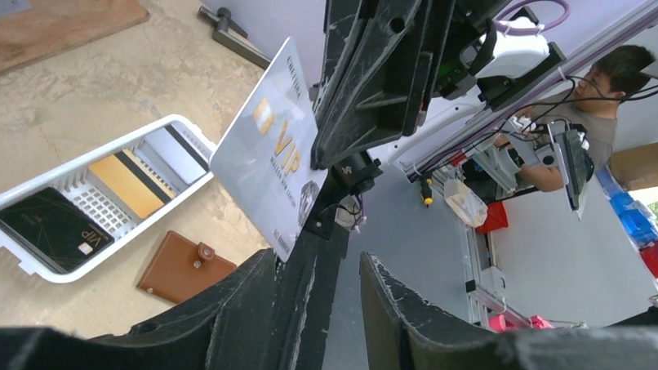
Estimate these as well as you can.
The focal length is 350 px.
Measure the sideways offset of the black card from the jaws. Report lengths in metres.
The lateral move that lines the hand up with the black card is 0.267 meters left.
From the fingertips, how far forward (along the gripper axis) is the card holder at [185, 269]? Report lengths in metres.
In the gripper's forward direction, the gap from the tips to the card holder measures 0.147 meters.
Which way is the card holder from the fingertips, left or right, and how far? Report lengths in metres.
The off-center distance of the card holder from the gripper centerline is 0.179 meters left.
how much further forward from the jaw tips to the black card
Report lengths in metres.
Depth-wise, along the approach, the black card lies in front of the fingers by 0.126 meters.
